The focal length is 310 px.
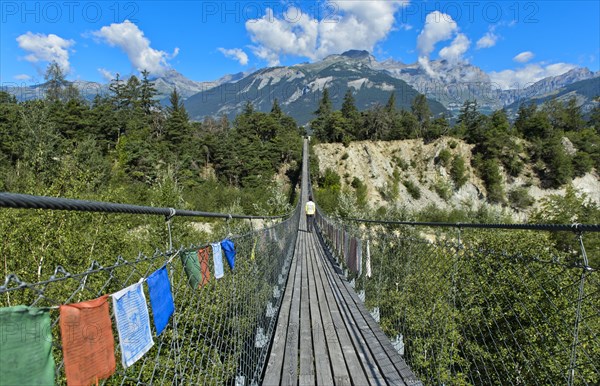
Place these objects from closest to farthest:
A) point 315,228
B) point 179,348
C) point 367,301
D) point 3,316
point 3,316
point 179,348
point 367,301
point 315,228

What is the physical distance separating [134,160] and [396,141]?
1259 inches

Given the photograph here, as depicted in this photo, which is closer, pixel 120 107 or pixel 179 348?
pixel 179 348

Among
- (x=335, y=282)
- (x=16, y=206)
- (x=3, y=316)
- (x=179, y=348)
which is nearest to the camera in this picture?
(x=3, y=316)

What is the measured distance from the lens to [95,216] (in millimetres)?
12531

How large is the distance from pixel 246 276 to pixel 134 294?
6.99 feet

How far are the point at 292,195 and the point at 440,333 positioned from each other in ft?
87.1

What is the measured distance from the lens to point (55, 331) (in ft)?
21.3

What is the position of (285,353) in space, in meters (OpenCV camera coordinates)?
(-0.14, 1.52, 2.91)

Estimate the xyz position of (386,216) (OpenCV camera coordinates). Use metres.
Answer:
(8.48, 2.30, 30.20)

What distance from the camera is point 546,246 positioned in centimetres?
1432

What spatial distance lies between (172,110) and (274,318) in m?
40.8

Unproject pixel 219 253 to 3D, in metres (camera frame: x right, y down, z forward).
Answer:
(-0.48, 0.36, 1.85)

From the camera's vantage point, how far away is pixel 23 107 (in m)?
27.8

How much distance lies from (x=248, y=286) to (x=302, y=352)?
2.74 ft

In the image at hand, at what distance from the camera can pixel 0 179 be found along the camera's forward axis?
17.7 m

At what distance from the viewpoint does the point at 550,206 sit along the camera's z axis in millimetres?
21328

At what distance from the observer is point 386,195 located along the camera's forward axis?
37938 mm

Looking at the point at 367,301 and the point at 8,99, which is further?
the point at 8,99

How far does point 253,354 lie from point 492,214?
35436 millimetres

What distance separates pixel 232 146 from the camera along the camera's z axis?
36.0 meters

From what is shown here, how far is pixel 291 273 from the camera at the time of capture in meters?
6.02

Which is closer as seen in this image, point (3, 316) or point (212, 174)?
point (3, 316)
